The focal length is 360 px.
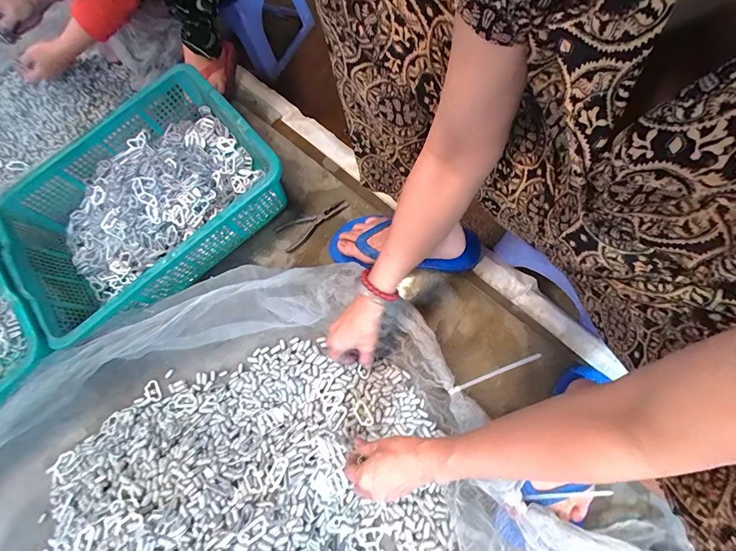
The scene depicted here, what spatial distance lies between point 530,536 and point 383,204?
56.2 centimetres

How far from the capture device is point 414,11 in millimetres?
323

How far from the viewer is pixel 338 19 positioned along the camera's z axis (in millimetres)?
344

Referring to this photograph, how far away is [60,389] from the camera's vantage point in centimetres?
55.4

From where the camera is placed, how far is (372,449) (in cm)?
44.4

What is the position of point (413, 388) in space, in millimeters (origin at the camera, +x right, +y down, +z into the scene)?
(73, 180, 570)

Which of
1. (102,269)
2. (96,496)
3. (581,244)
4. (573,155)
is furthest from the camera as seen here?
(102,269)

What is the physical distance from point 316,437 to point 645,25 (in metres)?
0.555

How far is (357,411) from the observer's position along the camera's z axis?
53.7 centimetres

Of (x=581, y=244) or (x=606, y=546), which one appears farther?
(x=606, y=546)

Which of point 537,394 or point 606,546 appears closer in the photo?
point 606,546

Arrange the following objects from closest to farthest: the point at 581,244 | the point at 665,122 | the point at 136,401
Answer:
1. the point at 665,122
2. the point at 581,244
3. the point at 136,401

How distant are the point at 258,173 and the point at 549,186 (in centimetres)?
55.5

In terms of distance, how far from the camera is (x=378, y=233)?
1.979ft

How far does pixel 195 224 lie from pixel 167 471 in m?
0.409

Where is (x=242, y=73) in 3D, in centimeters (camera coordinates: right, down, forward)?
(-29.7, -47.8, 84.5)

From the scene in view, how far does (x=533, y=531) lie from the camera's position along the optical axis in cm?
43.9

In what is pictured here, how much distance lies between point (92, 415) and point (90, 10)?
690mm

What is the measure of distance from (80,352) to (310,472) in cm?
39.5

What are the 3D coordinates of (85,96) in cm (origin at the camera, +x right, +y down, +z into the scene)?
(-60.1, -38.0, 76.0)

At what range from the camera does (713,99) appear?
0.160 metres

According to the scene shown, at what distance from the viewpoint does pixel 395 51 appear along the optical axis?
340 mm
